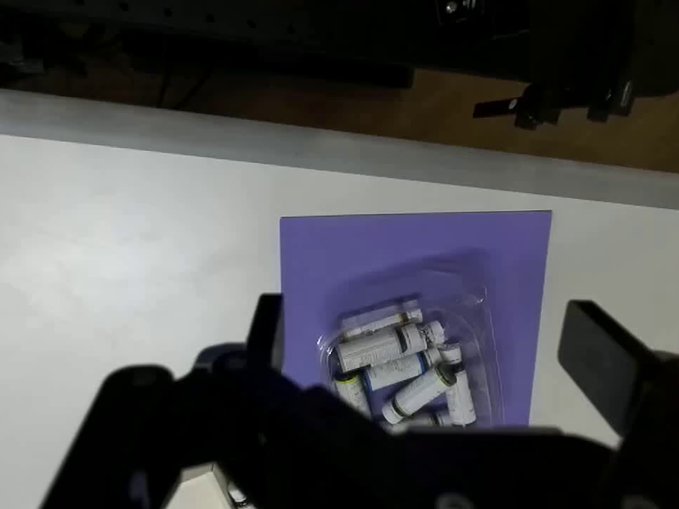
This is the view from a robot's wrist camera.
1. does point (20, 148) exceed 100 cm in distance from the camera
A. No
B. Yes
A
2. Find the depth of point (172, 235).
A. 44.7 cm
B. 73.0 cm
A
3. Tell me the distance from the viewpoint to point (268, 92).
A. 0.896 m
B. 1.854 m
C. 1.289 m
C
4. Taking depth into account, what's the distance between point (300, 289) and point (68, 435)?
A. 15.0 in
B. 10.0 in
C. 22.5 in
B
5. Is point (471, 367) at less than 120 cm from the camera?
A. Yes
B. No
A
